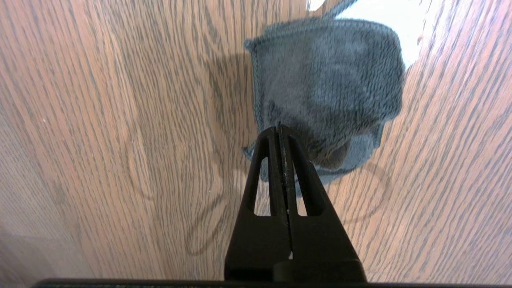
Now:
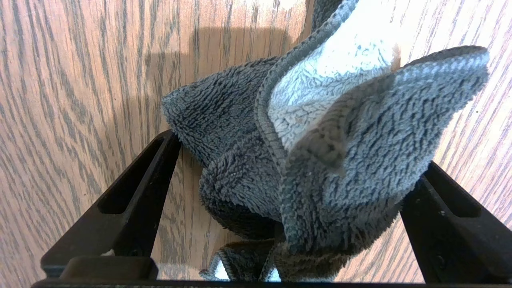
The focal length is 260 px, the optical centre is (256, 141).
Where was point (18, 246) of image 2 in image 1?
[183, 130]
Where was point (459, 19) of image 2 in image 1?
out of view
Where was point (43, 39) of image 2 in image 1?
out of view
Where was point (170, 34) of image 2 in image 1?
out of view
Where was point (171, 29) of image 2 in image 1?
out of view
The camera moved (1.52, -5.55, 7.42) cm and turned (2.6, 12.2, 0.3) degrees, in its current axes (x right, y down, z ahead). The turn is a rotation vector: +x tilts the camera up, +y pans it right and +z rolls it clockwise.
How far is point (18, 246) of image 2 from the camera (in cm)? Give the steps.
In image 1: (183, 130)
Lens distortion: small
Without the rotation = (183, 130) rotated by (-2.6, -12.2, -0.3) degrees = (118, 142)
Parallax in y = 142 - 246 = -104 px
Pixels from centre = 142 - 141 = 1 px
Depth = (focal length * move down - pixels from centre * move ahead) / parallax = (260 * (-5.55) - 1 * 7.42) / (-104) = (-1443 - 7.42) / (-104) = -1450.42 / (-104) = 13.9 cm
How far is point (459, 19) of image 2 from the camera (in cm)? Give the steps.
In image 1: out of view, so can't triangulate
Estimated depth: about 10.2 cm
